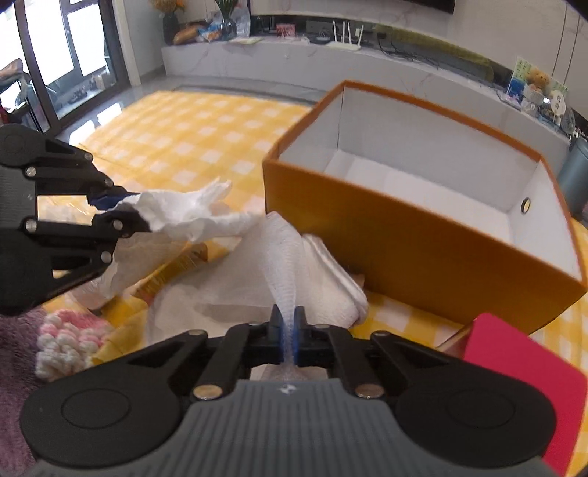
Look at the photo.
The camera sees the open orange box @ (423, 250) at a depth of 18.2 cm.
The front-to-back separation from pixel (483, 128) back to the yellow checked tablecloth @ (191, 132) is 18.6 cm.
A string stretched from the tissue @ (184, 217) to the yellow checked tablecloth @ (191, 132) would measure 34.4 cm.
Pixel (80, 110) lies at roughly 167.7 cm from the camera.
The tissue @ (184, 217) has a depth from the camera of 16.8 cm.
